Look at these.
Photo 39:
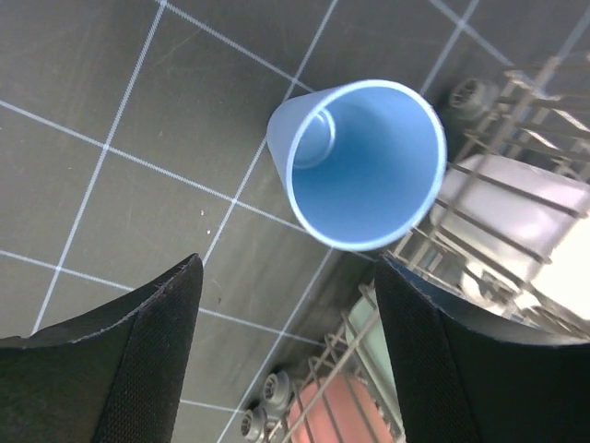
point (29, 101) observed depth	24 cm
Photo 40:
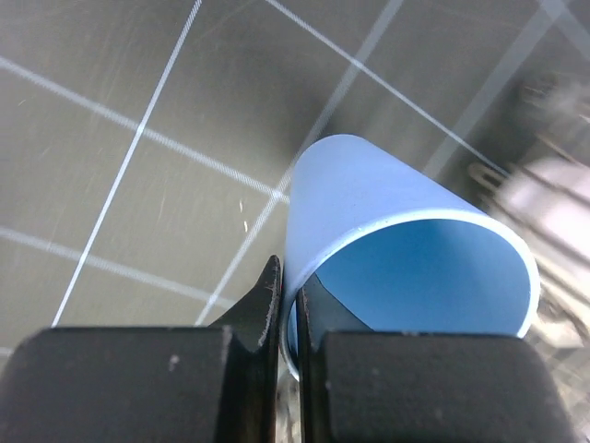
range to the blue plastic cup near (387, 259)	19 cm
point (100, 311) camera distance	29 cm
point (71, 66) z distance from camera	21 cm
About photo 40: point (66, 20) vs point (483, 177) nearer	Point (66, 20)
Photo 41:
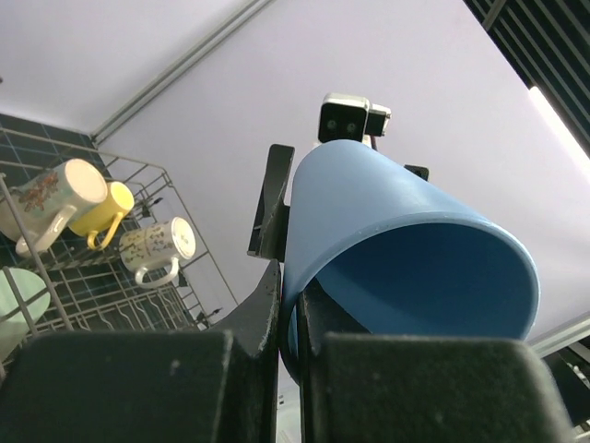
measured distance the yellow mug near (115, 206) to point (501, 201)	77 cm
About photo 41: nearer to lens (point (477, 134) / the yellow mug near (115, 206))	The yellow mug near (115, 206)
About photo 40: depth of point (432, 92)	26 cm
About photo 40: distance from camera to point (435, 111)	27 cm
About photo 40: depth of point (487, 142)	29 cm
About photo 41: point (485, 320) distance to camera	14 cm
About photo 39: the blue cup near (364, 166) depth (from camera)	25 cm
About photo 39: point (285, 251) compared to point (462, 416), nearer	Point (462, 416)
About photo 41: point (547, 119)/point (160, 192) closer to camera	Point (547, 119)
